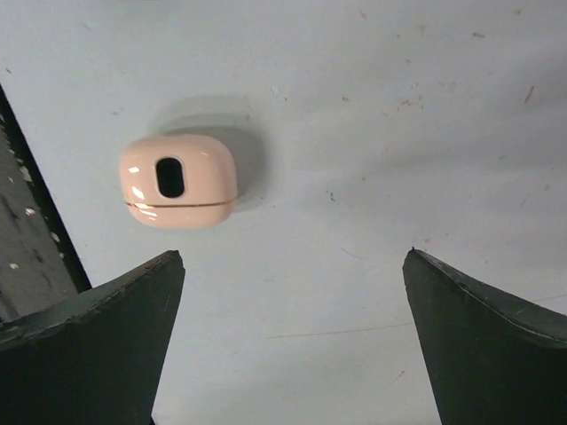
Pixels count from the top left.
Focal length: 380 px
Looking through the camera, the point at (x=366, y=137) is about 0.18 meters away.
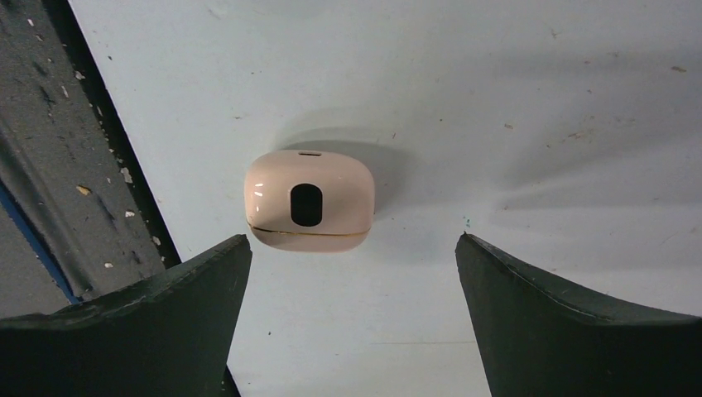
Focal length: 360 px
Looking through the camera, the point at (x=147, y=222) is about 0.17 meters away.
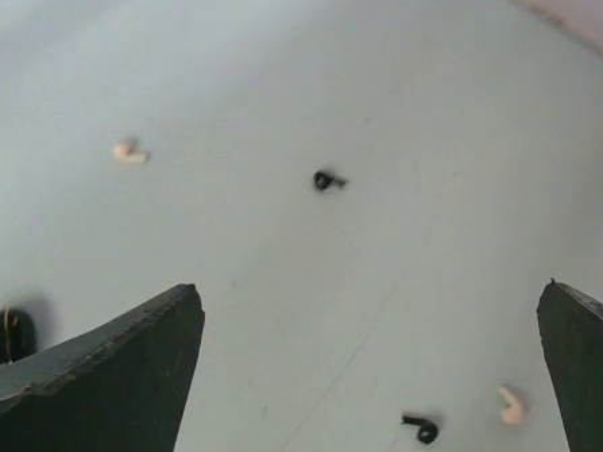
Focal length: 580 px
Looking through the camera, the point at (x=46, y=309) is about 0.51 meters away.
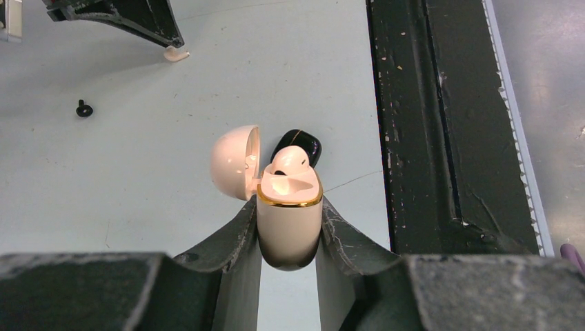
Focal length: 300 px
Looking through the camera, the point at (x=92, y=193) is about 0.35 meters away.
